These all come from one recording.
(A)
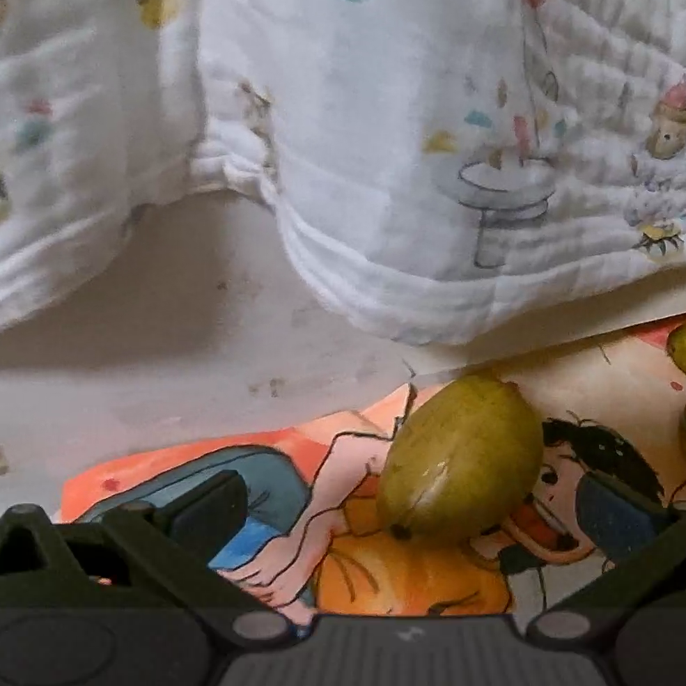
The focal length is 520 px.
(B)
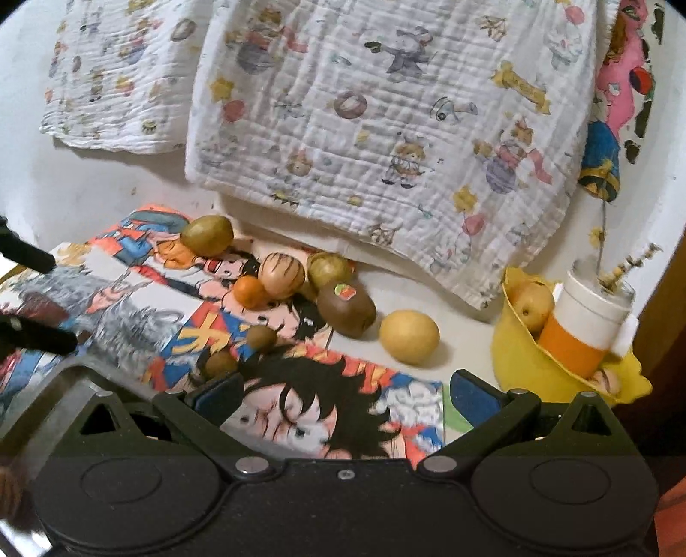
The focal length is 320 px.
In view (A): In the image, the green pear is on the right.
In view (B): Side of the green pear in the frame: left.
